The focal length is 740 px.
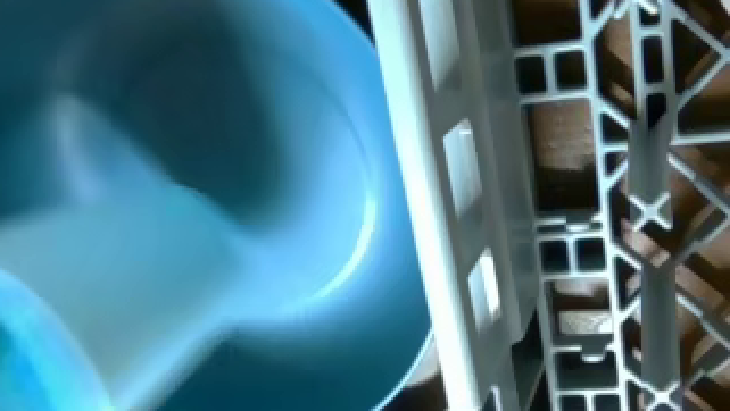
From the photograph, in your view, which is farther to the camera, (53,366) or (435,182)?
(53,366)

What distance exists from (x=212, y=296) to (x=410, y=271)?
72 millimetres

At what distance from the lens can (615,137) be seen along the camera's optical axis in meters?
0.251

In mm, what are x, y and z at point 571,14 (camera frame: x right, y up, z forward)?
(71, 65, 249)

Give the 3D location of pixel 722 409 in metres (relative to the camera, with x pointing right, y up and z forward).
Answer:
(0.146, -0.084, 0.278)

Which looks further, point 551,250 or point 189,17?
point 189,17

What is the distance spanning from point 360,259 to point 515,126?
0.301 ft

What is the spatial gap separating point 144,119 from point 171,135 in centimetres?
1.3

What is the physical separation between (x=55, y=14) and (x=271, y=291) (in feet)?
0.433

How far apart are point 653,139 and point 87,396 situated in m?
0.189

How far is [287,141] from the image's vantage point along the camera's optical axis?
0.990ft

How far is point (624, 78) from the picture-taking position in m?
0.244

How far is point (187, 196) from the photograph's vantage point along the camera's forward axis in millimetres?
309

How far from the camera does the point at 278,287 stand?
1.073ft

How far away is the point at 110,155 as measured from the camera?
0.332 m

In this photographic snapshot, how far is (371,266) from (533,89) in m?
0.098

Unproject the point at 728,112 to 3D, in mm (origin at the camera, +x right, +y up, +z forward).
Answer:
(123, 32, 237)

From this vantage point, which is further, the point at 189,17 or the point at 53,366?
the point at 189,17

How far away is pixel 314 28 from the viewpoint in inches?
10.62

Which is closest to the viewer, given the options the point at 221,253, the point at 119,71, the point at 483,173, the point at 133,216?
the point at 483,173

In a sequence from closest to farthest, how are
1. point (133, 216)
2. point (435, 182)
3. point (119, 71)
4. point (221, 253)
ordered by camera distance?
point (435, 182), point (133, 216), point (221, 253), point (119, 71)

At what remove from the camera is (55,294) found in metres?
0.222

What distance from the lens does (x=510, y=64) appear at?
9.81 inches
